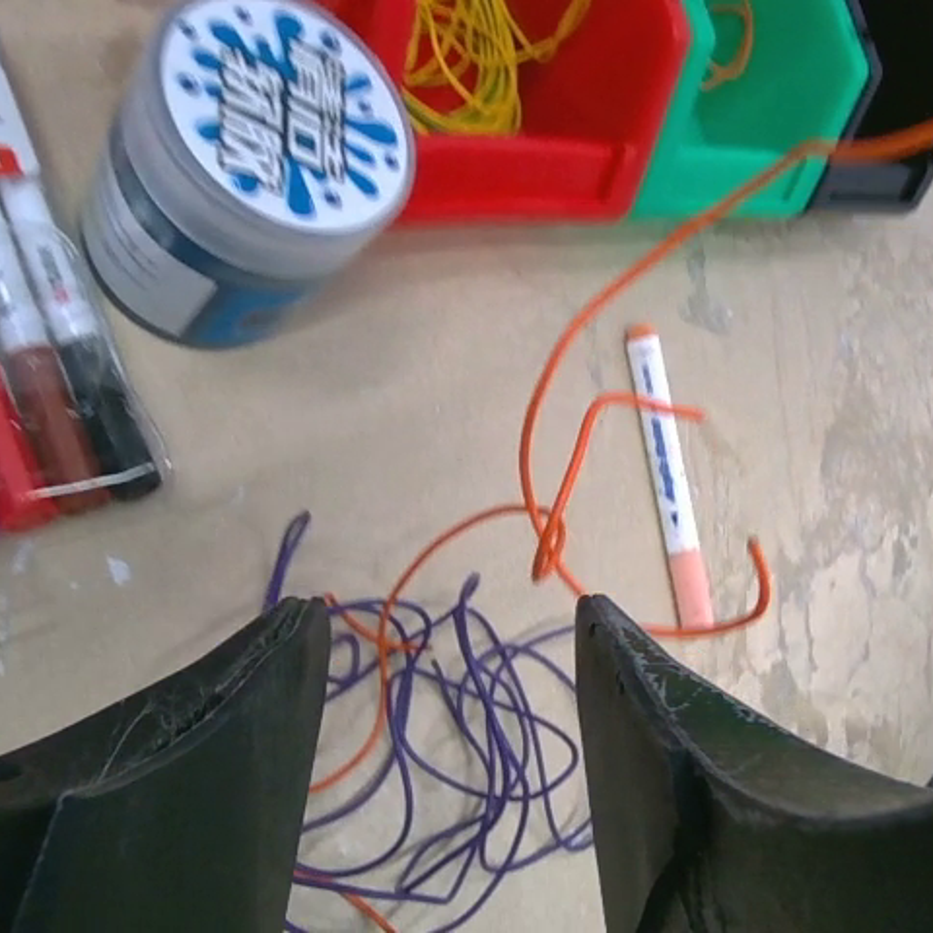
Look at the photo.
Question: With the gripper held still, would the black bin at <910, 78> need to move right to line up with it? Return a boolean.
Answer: false

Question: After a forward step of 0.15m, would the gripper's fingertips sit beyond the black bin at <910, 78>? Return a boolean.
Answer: false

